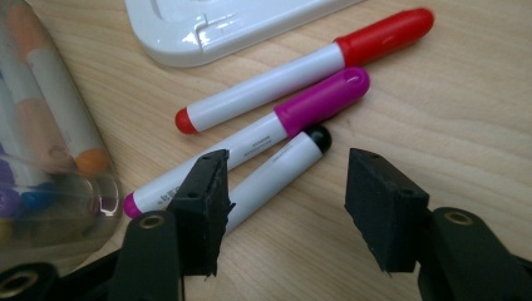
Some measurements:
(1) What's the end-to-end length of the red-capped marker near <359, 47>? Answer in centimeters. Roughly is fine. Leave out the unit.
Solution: 14
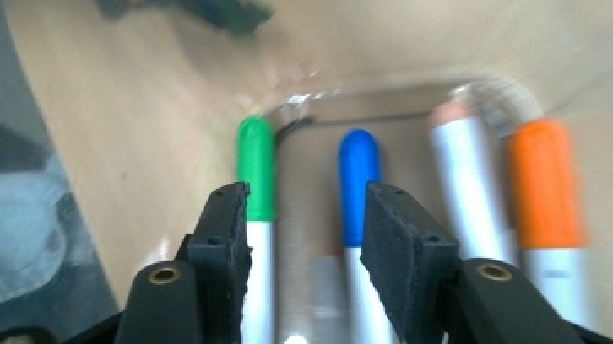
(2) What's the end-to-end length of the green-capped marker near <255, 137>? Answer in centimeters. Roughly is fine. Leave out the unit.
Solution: 5
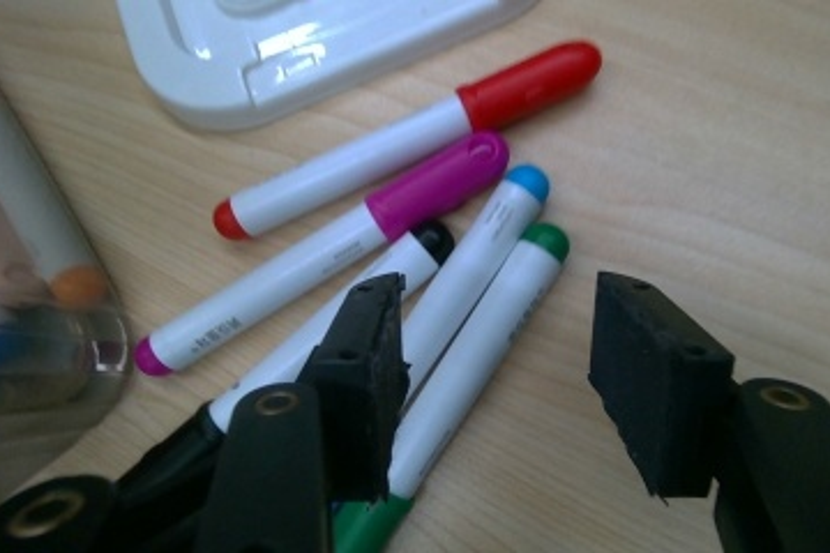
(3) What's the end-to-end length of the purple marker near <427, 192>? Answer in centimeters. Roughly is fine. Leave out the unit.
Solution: 13
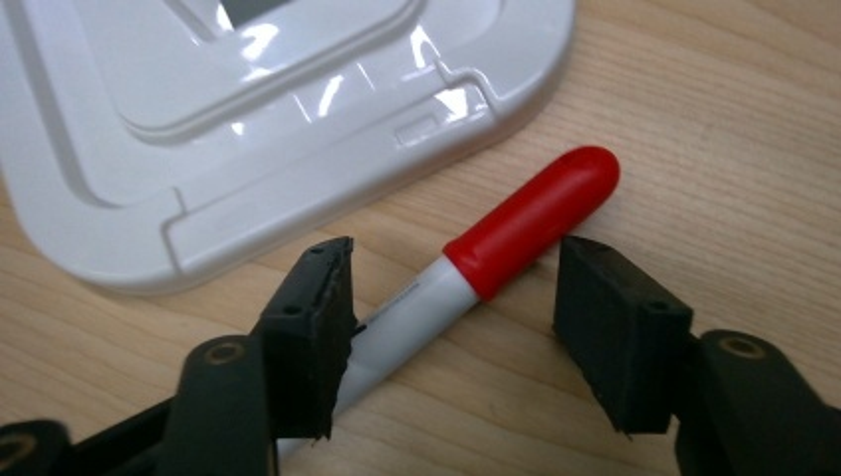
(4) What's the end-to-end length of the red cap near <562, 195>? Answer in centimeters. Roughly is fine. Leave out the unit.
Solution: 5
